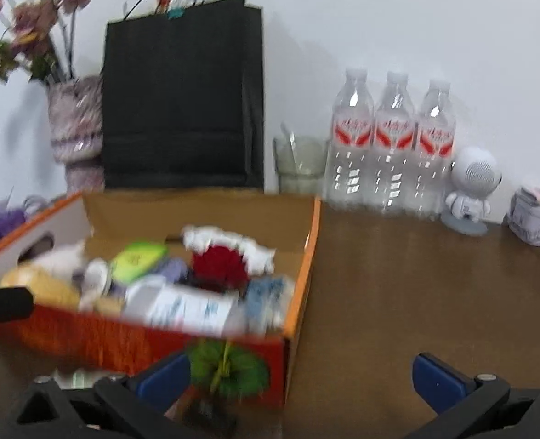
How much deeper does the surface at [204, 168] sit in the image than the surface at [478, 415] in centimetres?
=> Around 44.3 centimetres deeper.
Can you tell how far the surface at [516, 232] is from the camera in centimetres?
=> It's about 48.1 centimetres away.
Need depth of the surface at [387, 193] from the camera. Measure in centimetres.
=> Somewhere near 53.2 centimetres.
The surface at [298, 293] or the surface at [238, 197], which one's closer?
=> the surface at [298, 293]
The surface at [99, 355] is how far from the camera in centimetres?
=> The depth is 21.4 centimetres.
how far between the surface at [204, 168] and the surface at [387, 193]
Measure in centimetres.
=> Somewhere around 28.8 centimetres.
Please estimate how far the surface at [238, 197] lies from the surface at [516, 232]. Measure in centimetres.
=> Best guess: 46.6 centimetres.
